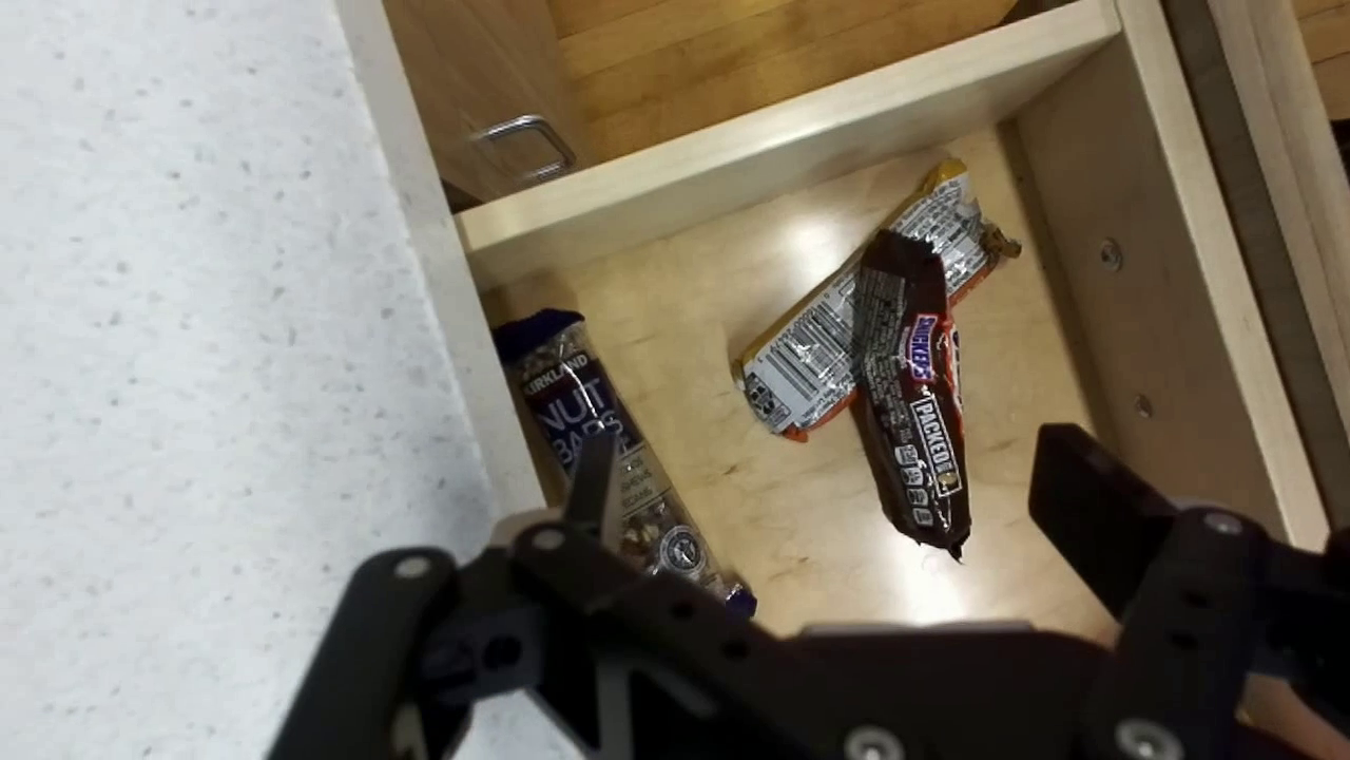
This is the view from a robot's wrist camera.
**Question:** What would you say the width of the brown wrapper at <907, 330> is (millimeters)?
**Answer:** 37 millimeters

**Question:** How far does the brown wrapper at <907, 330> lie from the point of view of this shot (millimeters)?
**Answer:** 275 millimeters

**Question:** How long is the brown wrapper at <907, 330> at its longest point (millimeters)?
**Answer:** 116 millimeters

